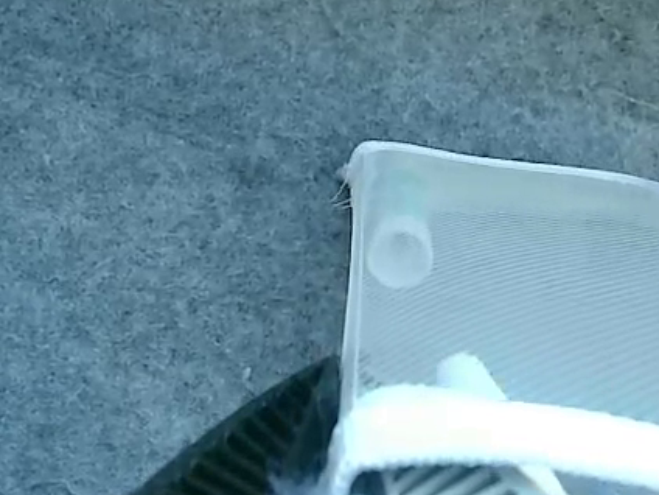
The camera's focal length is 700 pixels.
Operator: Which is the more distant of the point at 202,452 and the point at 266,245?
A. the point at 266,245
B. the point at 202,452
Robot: A.
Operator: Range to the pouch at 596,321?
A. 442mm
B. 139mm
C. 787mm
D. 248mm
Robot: D.
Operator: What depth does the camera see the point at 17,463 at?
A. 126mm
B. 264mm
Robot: B.
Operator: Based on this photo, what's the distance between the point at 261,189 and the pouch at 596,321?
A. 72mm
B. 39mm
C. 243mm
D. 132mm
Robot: D.
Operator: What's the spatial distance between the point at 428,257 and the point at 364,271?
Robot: 24mm
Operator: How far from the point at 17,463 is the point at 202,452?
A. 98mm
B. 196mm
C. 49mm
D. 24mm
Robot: B.
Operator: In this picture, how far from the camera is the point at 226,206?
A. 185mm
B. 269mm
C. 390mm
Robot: B.
